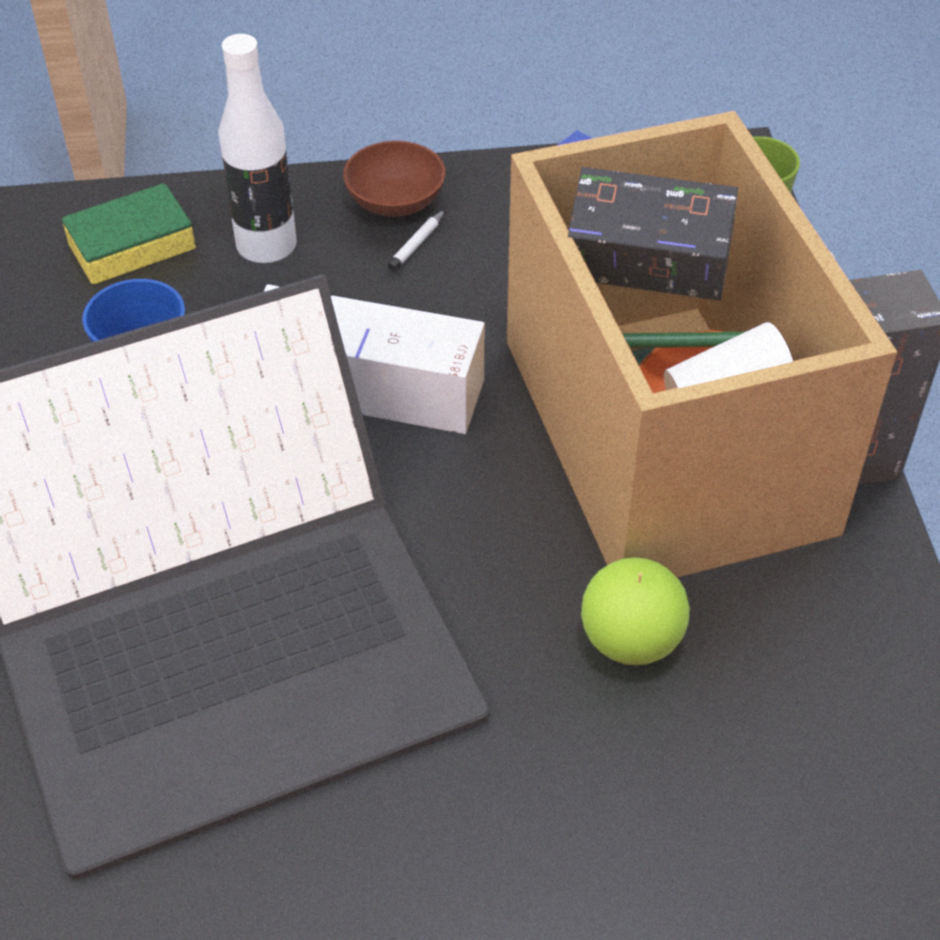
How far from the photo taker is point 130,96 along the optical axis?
2.91 metres

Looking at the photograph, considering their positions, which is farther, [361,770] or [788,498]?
[788,498]

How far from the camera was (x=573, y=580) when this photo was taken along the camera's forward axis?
127.3cm

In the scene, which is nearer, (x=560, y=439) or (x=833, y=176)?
(x=560, y=439)

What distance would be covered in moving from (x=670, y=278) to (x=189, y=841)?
22.60 inches

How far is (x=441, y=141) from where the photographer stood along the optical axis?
282.5 centimetres

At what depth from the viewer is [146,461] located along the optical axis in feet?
4.03

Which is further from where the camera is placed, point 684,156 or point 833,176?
point 833,176

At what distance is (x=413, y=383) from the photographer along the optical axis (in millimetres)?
1341

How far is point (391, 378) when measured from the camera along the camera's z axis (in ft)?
4.41

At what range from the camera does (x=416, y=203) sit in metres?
1.53

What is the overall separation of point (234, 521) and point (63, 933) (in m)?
0.35

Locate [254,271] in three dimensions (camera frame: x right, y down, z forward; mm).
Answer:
(-211, -195, 1513)

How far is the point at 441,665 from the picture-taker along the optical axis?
1.21 metres

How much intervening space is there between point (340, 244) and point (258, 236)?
8.7 cm

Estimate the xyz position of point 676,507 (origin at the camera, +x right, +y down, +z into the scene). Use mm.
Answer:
(160, 29, 1198)

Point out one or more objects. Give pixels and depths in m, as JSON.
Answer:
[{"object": "bowl", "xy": [394, 178], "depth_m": 1.597}, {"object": "box", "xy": [653, 231], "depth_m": 1.208}]

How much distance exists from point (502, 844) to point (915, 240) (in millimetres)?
1823
